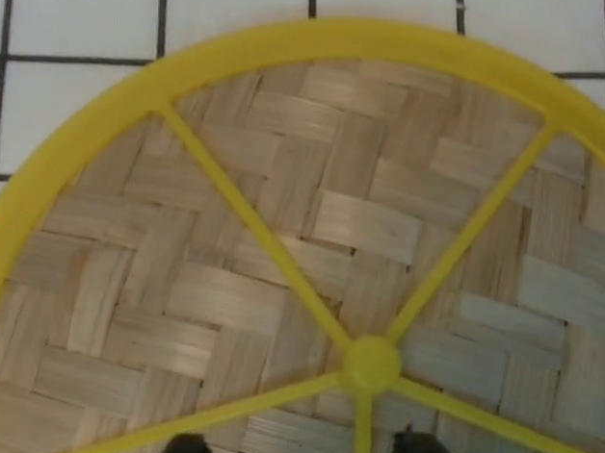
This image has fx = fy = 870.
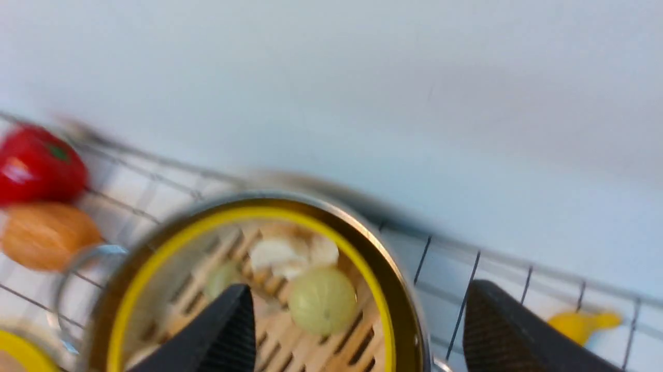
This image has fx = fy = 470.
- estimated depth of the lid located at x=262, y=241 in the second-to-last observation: 22 centimeters
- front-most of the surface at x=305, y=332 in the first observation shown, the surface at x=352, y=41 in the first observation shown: the surface at x=305, y=332 in the first observation shown
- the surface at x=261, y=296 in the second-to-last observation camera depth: 22 centimeters
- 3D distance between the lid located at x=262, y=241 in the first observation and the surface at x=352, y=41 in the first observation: 8 centimeters
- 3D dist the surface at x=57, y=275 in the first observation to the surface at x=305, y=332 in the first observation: 7 centimeters
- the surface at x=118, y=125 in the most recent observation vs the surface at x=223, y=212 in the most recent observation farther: the surface at x=118, y=125 in the most recent observation
